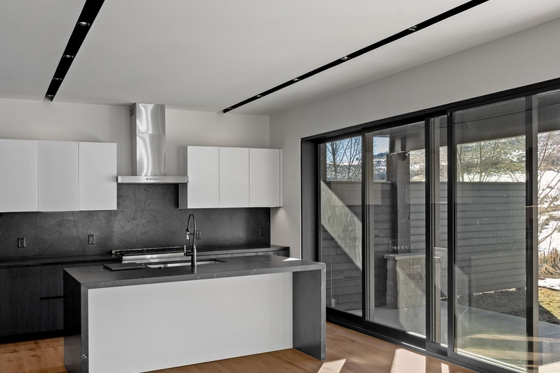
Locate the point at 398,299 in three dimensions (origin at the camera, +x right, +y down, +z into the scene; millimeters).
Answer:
(1165, 1115, 5197)

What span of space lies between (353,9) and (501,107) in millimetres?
1490

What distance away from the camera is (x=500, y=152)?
4033 mm

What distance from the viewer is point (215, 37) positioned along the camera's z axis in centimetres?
389

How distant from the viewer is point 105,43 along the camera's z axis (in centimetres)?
400

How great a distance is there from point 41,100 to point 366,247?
13.1ft

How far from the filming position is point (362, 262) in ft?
18.7

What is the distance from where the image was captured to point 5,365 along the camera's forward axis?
4.60 metres

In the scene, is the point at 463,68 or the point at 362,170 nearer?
the point at 463,68

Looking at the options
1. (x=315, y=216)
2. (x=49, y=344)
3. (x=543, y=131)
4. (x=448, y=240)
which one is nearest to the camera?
(x=543, y=131)

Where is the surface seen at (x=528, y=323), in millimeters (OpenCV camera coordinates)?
(1790, 987, 3773)

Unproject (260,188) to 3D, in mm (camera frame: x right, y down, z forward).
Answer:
(-253, 28, 6935)

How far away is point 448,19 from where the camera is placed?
11.5ft

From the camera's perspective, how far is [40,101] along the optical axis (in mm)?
6129

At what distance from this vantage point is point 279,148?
7158 mm

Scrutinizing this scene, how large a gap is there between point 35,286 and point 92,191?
1169mm

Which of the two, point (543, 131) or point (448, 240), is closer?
point (543, 131)

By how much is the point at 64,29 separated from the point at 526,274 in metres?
3.67

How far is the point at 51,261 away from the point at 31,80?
73.9 inches

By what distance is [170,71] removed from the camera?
485 cm

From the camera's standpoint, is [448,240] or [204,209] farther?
[204,209]

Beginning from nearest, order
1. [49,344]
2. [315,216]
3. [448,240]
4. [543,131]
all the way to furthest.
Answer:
1. [543,131]
2. [448,240]
3. [49,344]
4. [315,216]

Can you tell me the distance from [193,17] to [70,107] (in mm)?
3395
